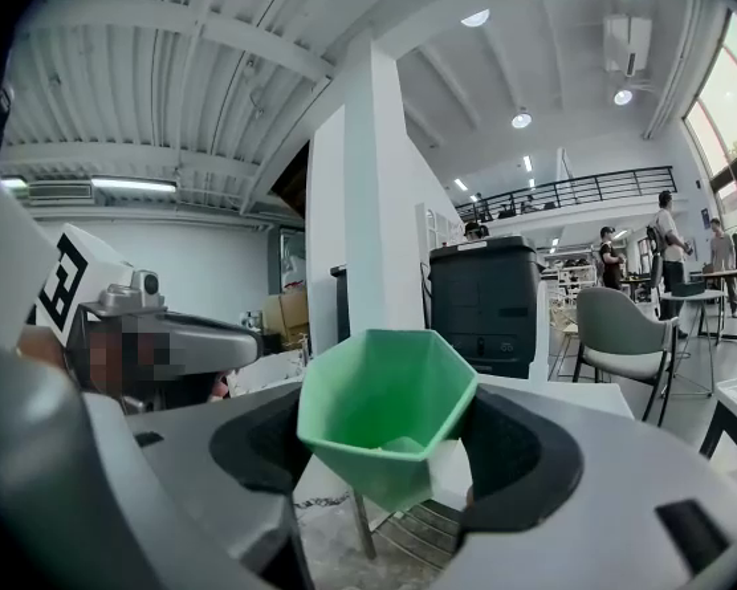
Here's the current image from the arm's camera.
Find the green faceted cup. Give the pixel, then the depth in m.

385,411, 0.11 metres

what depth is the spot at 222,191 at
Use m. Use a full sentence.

The spot at 222,191 is at a depth of 2.75 metres.

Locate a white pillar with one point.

374,195

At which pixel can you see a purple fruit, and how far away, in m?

No purple fruit in view, so I can't say.

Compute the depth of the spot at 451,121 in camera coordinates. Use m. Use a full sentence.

The spot at 451,121 lies at roughly 3.75 metres from the camera.

